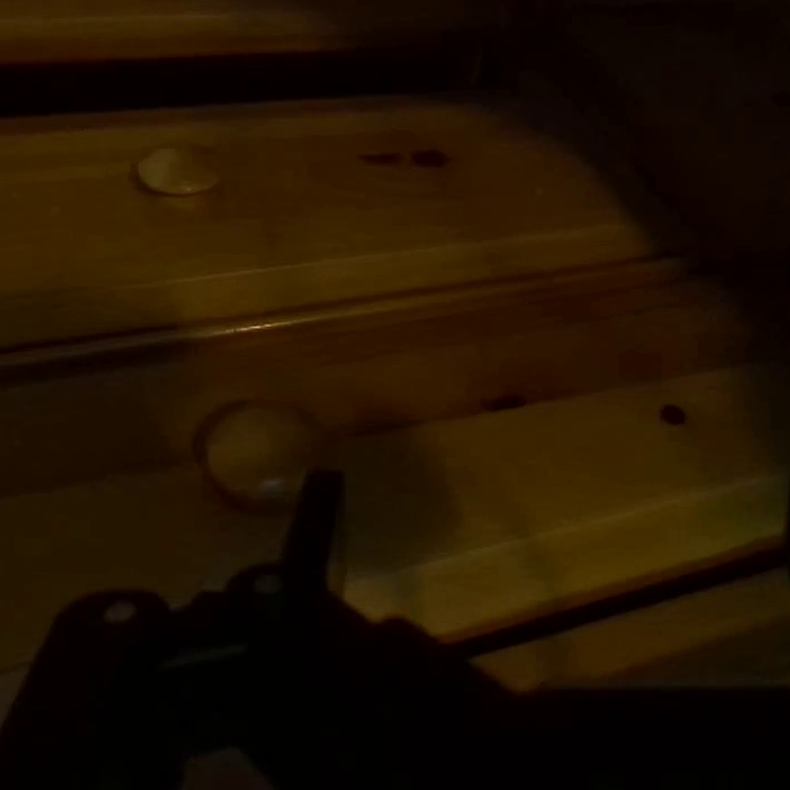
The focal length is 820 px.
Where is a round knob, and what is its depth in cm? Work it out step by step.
Pixel: (176, 172)
Edge pixels: (137, 179), (211, 164)
Span in the image = √((211 - 137)² + (179 - 164)²) = 76 px
Real span ≈ 4.1 cm
Depth = focal length × real span / span in the image = 820 × 4.1 / 76 = 44.2 cm
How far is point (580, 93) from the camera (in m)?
0.584
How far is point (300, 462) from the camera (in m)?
0.303
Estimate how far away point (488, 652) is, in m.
0.278
